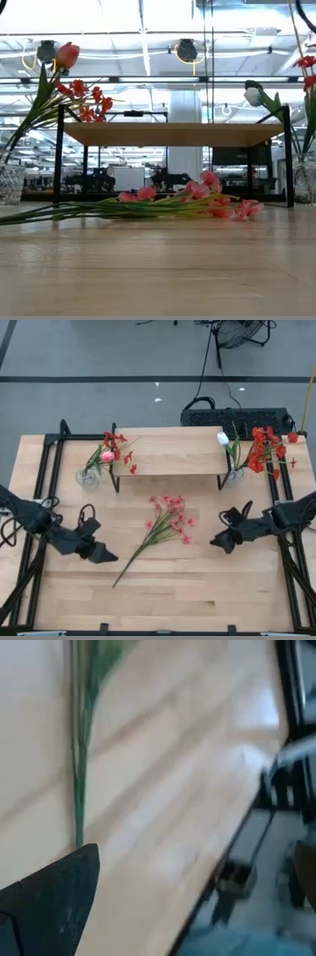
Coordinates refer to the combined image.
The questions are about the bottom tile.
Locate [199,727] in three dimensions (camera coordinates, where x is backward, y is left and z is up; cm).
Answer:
(-35.1, -5.2, 8.8)

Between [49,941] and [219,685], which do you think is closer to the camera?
[49,941]

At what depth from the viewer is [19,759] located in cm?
18.7

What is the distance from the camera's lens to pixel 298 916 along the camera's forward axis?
3.23 meters

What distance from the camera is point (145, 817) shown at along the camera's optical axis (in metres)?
0.28

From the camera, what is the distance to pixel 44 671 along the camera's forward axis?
198 millimetres

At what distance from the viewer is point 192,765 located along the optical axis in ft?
1.12

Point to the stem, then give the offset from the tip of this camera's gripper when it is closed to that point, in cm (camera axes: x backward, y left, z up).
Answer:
(76,771), offset (-11.1, 7.6, 4.0)

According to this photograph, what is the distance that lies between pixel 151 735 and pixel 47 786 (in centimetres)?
12.1

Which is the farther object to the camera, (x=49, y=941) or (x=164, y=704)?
(x=164, y=704)

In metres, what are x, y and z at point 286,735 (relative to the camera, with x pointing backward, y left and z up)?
(-0.616, -0.284, 0.137)

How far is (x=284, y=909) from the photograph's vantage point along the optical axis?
3.22 m

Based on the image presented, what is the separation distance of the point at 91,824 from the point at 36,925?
6.59 inches

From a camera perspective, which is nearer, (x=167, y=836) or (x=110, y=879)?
(x=110, y=879)

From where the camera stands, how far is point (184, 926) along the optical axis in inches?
13.11

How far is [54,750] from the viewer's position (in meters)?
0.21

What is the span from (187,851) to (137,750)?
13.8 cm

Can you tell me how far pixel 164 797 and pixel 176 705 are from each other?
0.10 metres
